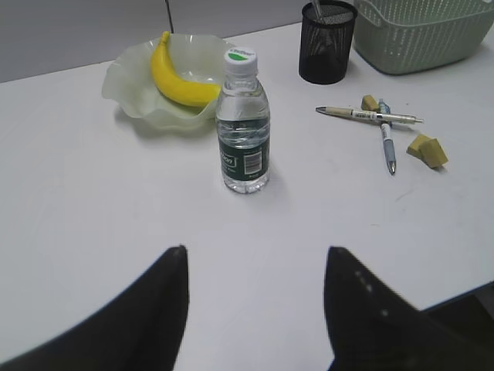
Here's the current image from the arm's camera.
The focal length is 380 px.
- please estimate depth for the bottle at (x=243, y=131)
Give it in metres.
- 0.384m.
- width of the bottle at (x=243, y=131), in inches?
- 2.2in.
